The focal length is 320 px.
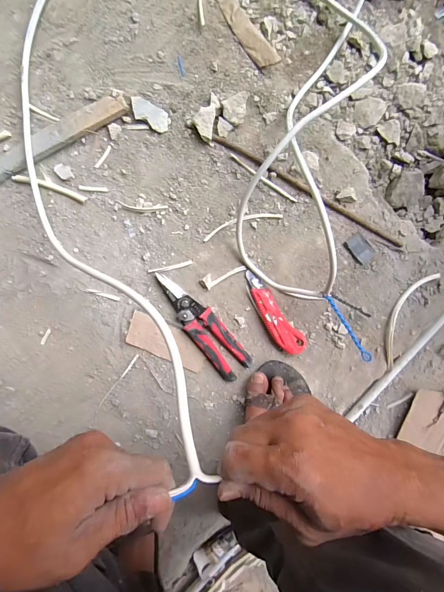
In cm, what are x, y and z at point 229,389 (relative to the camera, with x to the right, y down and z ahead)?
(1.2, 16.3, 55.4)

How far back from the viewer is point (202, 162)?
1.639 ft

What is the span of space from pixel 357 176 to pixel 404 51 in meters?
0.204

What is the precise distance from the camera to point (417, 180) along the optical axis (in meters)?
0.558

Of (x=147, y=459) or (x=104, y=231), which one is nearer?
(x=147, y=459)

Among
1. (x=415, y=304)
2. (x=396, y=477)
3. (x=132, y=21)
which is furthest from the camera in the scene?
(x=415, y=304)

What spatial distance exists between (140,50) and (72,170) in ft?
0.664

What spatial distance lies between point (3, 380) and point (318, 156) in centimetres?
62.5

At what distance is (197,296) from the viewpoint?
1.729 ft

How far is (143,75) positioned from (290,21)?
237 millimetres

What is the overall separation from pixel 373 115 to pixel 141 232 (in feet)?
1.396

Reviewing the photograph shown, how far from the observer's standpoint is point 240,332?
1.791 feet

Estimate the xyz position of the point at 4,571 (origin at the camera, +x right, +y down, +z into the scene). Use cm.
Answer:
(-11.8, 14.9, 16.9)

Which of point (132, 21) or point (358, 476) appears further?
point (132, 21)

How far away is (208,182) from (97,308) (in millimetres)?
270

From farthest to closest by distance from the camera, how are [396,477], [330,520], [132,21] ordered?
[132,21], [396,477], [330,520]

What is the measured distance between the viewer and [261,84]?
49.0 centimetres

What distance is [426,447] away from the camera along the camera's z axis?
0.639 meters

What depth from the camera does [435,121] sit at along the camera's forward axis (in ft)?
1.822

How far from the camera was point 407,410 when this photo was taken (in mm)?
635

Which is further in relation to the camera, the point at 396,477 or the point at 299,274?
the point at 299,274

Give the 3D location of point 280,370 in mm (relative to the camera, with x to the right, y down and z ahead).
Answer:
(98, 126, 538)

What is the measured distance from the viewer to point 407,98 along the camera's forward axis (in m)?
0.533
